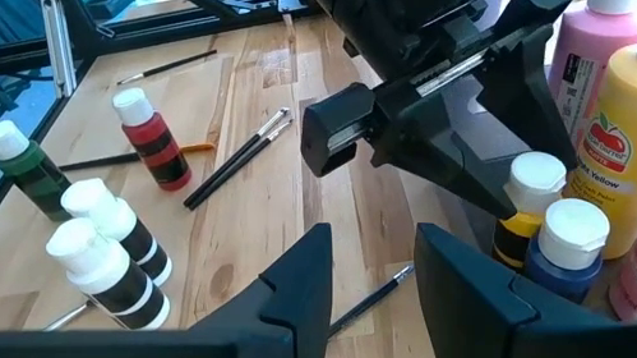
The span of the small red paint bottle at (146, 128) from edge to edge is three centimetres.
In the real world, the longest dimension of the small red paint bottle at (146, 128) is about ten centimetres.
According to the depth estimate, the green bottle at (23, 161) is thirty-four centimetres from the camera.
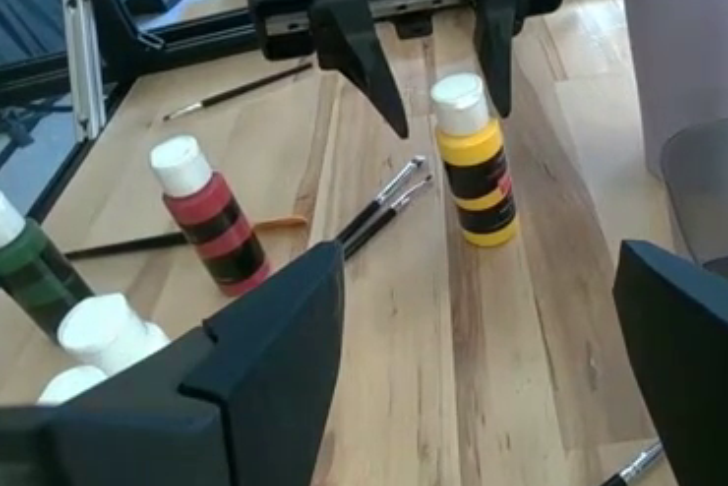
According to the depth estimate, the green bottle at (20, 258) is thirty-four centimetres from the camera.
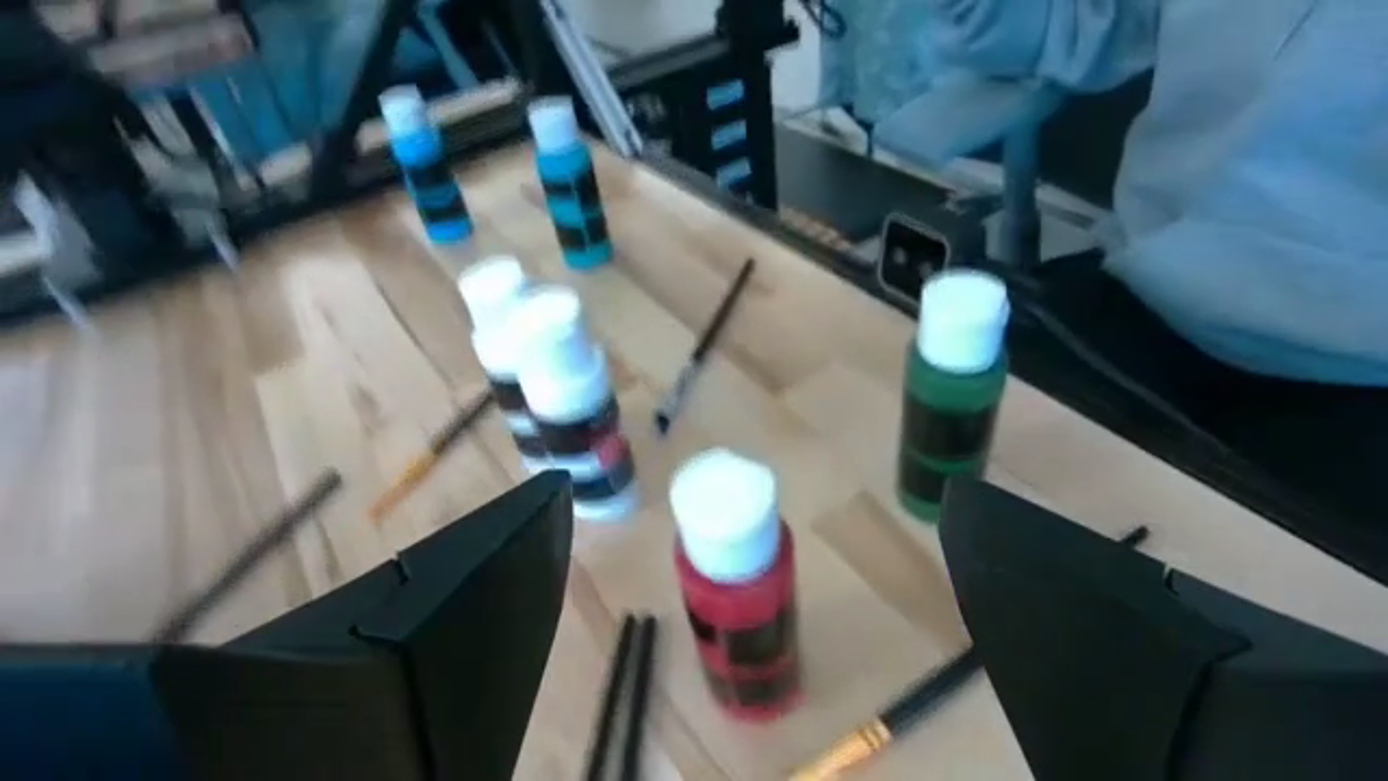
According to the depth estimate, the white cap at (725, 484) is eighteen centimetres from the camera.
